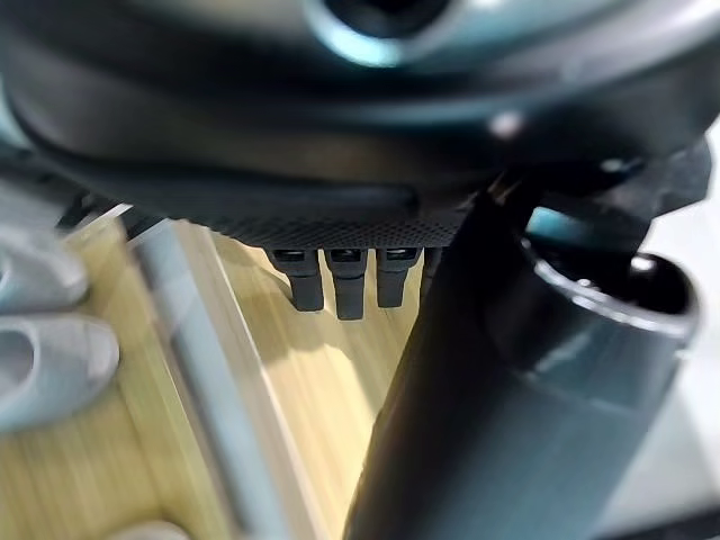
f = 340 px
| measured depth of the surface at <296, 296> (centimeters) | 16.1 |
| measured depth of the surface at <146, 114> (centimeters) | 5.1 |
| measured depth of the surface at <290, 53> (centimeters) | 4.6 |
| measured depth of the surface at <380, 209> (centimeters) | 6.8 |
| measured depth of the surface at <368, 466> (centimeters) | 8.5 |
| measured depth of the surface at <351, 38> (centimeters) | 4.6 |
